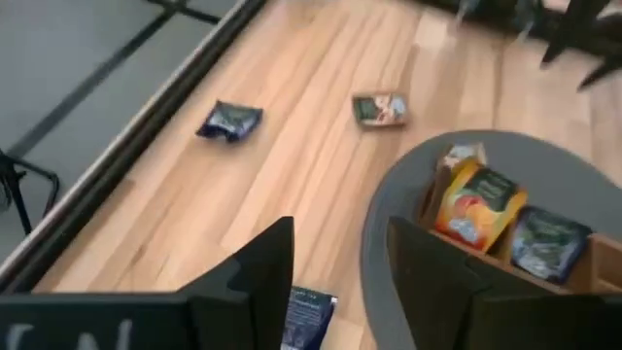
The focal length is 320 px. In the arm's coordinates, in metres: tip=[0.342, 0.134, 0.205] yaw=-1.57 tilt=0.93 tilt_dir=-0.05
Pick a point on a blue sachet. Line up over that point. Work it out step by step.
Blue sachet: at (309, 316)
Going straight down, the gripper lands at: (311, 322)
Offset right in the picture: about -0.002 m
Offset up in the picture: about 0.004 m
Picture right, in the arm's axes = (cos(yaw), sin(yaw)) = (cos(-1.57), sin(-1.57)) = (0.001, -1.000)
Picture up, in the arm's axes = (-sin(yaw), cos(yaw)) = (1.000, 0.001)
Move = offset right * picture right + offset up * picture up = -0.002 * (0.001, -1.000) + 0.004 * (1.000, 0.001) = (0.004, 0.002) m
New position = tip + move = (0.342, 0.134) + (0.004, 0.002) = (0.346, 0.136) m
Distance to move = sqrt(0.004^2 + 0.002^2) = 0.004 m
Already lined up (within 0.02 m)? 0.004 < 0.02, so yes
